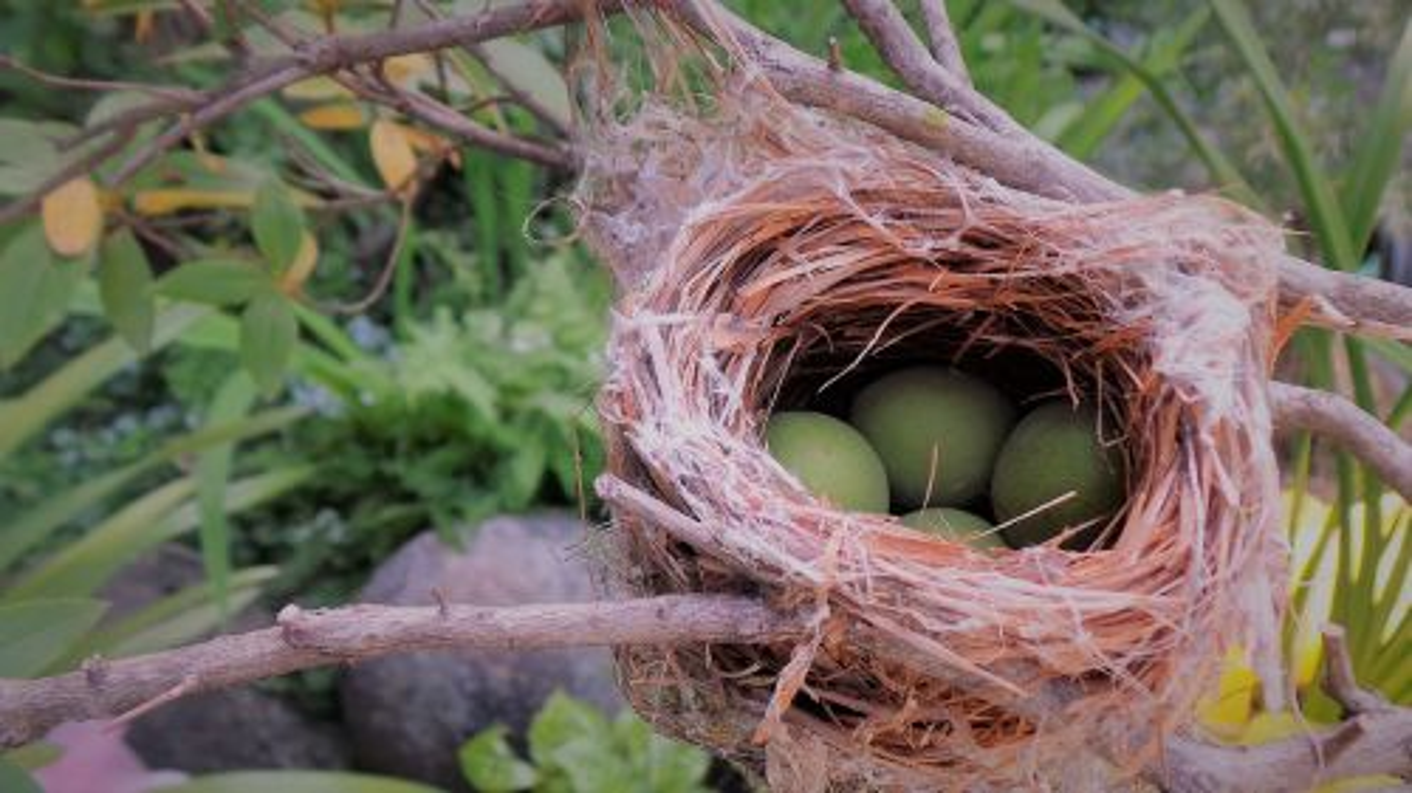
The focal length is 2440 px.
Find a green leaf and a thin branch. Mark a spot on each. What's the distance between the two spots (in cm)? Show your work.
Green leaf: pixel (297, 783), depth ≈ 51.2 cm
Thin branch: pixel (467, 128), depth ≈ 39.4 cm
Offset in the image plane ≈ 13.3 cm
Depth offset = 51.2 − 39.4 = 11.8 cm
Total distance = √(offset in the image plane² + depth offset²) = √(13.3² + 11.8²) = 17.8 cm
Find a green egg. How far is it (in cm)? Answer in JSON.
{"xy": [933, 433], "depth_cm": 32.3}
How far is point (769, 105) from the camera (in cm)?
31.3
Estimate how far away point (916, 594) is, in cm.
27.5
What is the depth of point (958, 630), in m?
0.273
